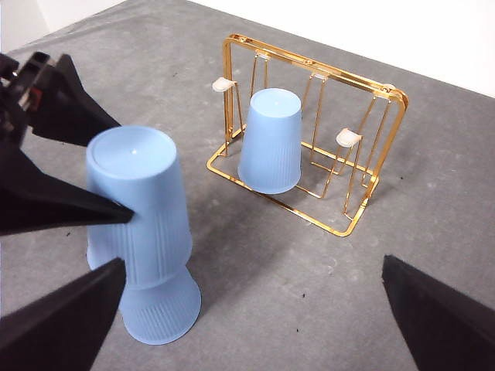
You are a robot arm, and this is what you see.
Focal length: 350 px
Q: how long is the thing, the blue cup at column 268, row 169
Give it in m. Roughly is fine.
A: 0.13 m
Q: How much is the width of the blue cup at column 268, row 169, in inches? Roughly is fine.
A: 3 in
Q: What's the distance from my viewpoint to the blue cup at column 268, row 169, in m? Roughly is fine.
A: 0.41 m
